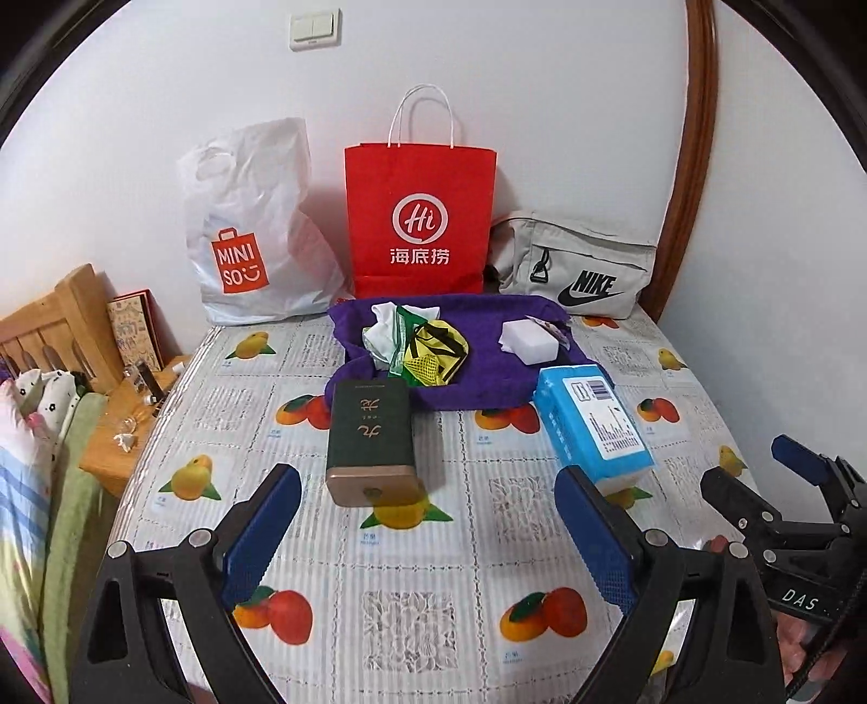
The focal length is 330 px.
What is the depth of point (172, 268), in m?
0.566
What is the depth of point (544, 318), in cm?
52.5
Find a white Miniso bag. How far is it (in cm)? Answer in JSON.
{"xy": [263, 262], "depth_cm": 41.4}
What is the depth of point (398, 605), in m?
0.236
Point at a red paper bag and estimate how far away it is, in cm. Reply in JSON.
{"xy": [420, 203], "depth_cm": 45.6}
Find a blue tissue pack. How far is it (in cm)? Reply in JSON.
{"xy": [591, 431], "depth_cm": 31.5}
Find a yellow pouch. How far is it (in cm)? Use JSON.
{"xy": [438, 350], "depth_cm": 42.4}
